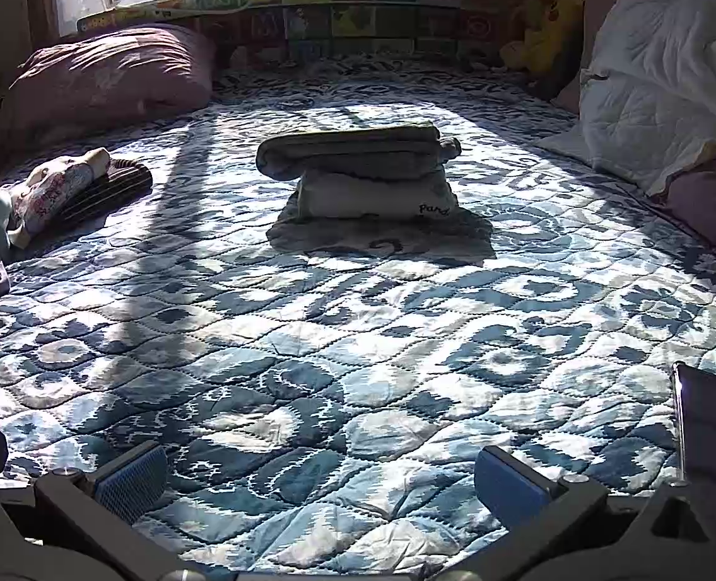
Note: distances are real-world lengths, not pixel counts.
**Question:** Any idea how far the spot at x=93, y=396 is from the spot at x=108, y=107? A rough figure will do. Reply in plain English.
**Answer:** Roughly 119 cm.

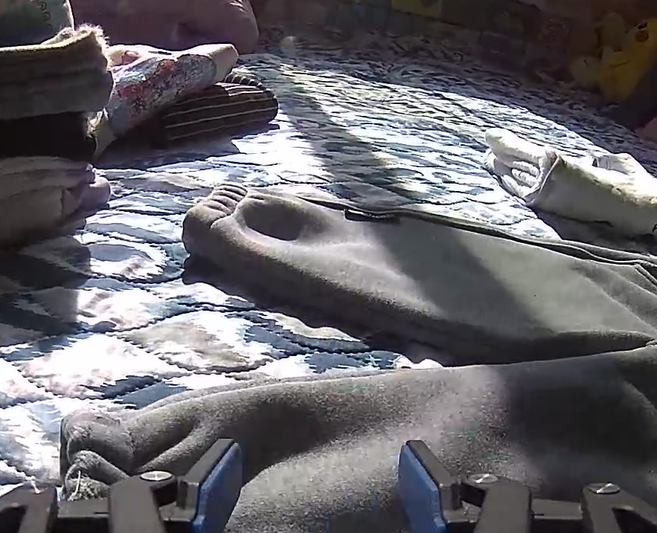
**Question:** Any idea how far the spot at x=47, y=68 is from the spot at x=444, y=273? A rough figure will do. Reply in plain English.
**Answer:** Roughly 30 cm.

